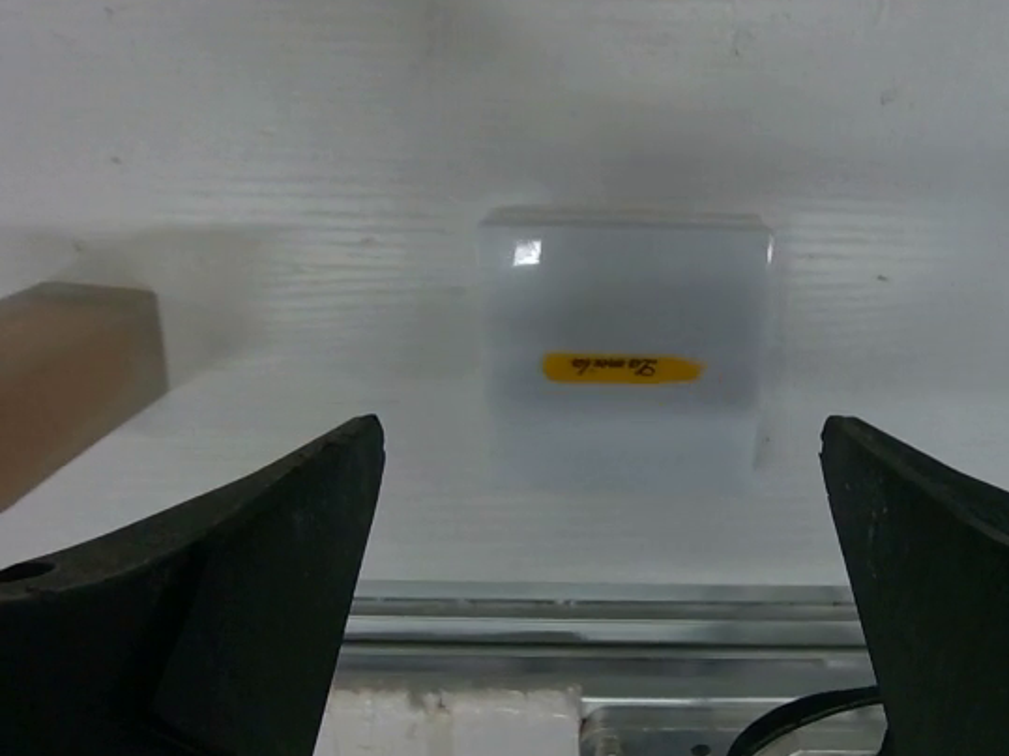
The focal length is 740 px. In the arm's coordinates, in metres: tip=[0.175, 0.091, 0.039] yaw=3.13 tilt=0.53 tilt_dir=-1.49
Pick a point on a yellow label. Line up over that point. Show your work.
Yellow label: pixel (564, 367)
Where the gripper would land: (610, 344)
Offset right in the picture ~ -0.013 m
Offset up in the picture ~ -0.006 m
Picture right, in the arm's axes = (cos(yaw), sin(yaw)) = (cos(3.13), sin(3.13)) = (-1.000, 0.012)
Picture up, in the arm's axes = (-sin(yaw), cos(yaw)) = (-0.012, -1.000)
Move = offset right * picture right + offset up * picture up = -0.013 * (-1.000, 0.012) + (-0.006) * (-0.012, -1.000) = (0.013, 0.006) m
Goal = tip + move = (0.175, 0.091) + (0.013, 0.006) = (0.188, 0.097) m
Distance to move = sqrt(0.013**2 + 0.006**2) = 0.014 m
Lined up before the move (within 0.02 m)? 0.014 < 0.02, so yes
